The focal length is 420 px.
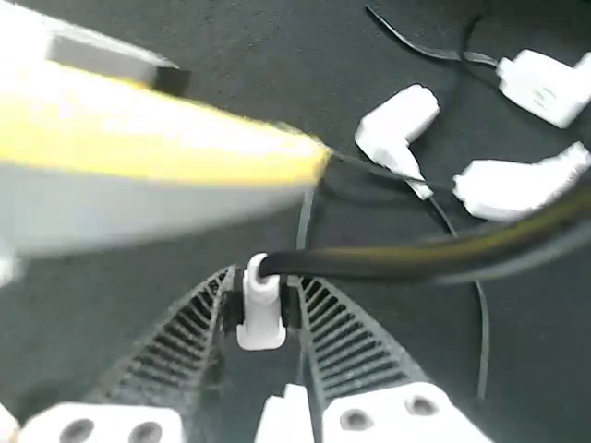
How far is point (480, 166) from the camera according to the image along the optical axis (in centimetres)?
26.3

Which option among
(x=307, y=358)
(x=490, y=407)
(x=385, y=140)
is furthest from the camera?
(x=385, y=140)

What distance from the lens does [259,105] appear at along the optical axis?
12.07 inches

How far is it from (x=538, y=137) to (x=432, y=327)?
15.9 cm

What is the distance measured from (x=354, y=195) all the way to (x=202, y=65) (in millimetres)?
160

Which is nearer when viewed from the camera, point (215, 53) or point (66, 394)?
point (66, 394)

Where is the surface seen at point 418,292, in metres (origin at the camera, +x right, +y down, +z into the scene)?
(0.075, 0.044, 0.243)

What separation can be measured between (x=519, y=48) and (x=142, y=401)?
1.190 feet

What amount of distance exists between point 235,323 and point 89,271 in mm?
169

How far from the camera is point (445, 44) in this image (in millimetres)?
331

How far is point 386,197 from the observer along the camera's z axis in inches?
10.67

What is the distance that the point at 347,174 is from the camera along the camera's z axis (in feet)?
0.917

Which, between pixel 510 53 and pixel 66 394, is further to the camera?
pixel 510 53

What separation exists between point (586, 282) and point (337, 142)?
6.79 inches

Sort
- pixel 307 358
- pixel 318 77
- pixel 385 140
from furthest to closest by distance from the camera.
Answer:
pixel 318 77 → pixel 385 140 → pixel 307 358

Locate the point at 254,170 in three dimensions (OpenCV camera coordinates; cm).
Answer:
(-0.8, -1.0, 9.2)

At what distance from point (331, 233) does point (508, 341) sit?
114mm

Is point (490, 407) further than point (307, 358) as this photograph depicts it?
Yes

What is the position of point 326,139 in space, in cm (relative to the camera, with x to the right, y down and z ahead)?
(2.5, -5.3, 29.2)

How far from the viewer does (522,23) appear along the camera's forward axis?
1.117 ft

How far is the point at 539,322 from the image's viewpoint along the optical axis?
0.235 metres

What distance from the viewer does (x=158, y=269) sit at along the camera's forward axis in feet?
0.831

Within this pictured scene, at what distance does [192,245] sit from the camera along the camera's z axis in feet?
0.850
